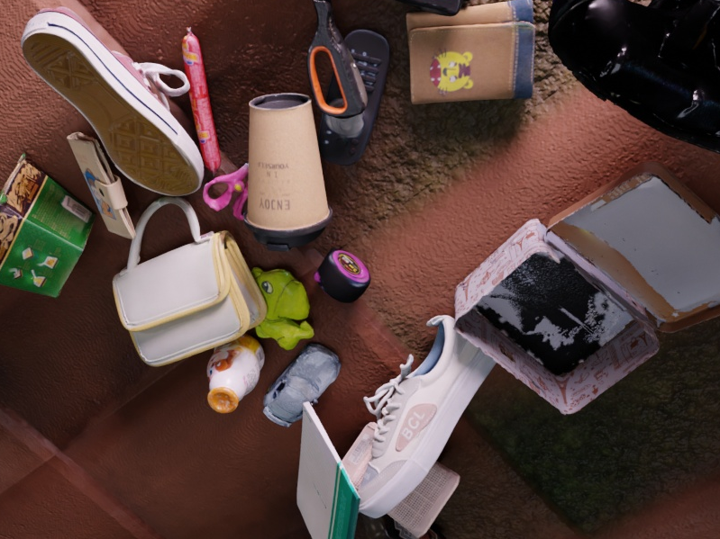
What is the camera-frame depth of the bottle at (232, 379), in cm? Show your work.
Edges: (246, 335), (219, 413)
Actual span across the view: about 9.6 cm
Apparent span = sqrt((246 - 219)^2 + (413 - 335)^2) = 83 px
Focal length: about 830 px
Depth = focal length * actual span / apparent span = 830 * 9.6 / 83 = 96.0 cm
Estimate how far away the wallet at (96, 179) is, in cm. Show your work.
Edges: (81, 132), (128, 238)
Actual span across the view: about 12.6 cm
Apparent span = sqrt((128 - 81)^2 + (238 - 132)^2) = 116 px
Depth = focal length * actual span / apparent span = 830 * 12.6 / 116 = 90.2 cm
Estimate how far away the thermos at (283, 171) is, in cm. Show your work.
Edges: (288, 93), (288, 249)
Actual span across the view: about 15.8 cm
Apparent span = 249 - 93 = 156 px
Depth = focal length * actual span / apparent span = 830 * 15.8 / 156 = 84.1 cm
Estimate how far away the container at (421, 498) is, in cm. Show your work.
Edges: (348, 449), (441, 510)
Actual span across the view: about 13.5 cm
Apparent span = sqrt((441 - 348)^2 + (510 - 449)^2) = 111 px
Depth = focal length * actual span / apparent span = 830 * 13.5 / 111 = 100.9 cm
